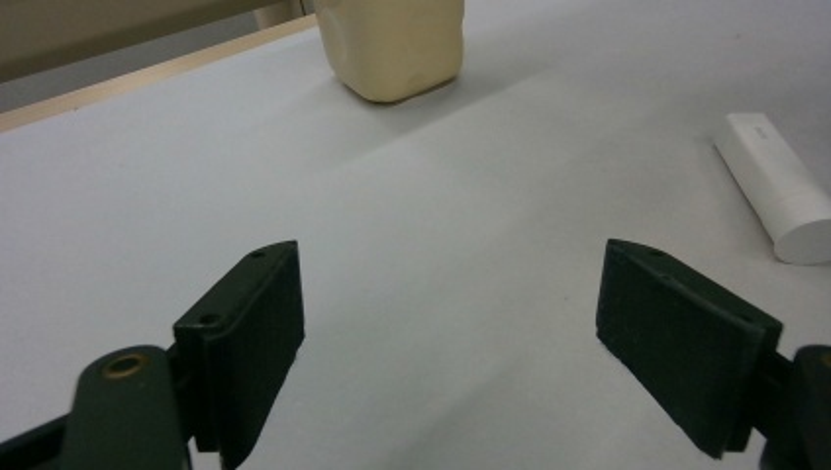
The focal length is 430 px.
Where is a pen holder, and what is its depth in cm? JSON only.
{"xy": [392, 44], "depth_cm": 26.3}
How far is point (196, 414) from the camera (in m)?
0.068
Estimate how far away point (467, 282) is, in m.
0.192
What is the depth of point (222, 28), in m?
1.830
